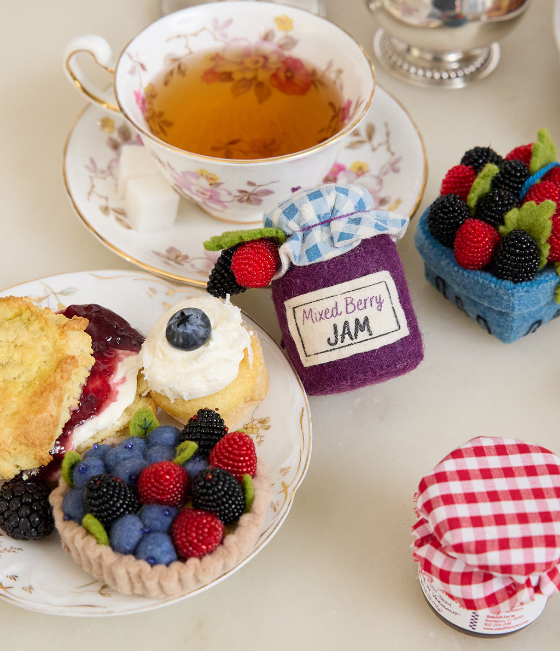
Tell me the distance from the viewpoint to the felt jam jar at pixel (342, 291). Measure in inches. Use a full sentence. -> The distance from the camera to the felt jam jar at pixel (342, 291) is 14.1 inches.
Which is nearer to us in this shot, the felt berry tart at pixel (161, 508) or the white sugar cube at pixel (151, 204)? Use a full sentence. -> Of the two, the felt berry tart at pixel (161, 508) and the white sugar cube at pixel (151, 204), the one nearest the camera is the felt berry tart.
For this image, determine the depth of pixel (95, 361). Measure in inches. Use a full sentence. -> From where the picture was taken, pixel (95, 361) is about 13.9 inches away.
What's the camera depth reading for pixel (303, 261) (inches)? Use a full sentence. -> The camera is separated from pixel (303, 261) by 14.1 inches.
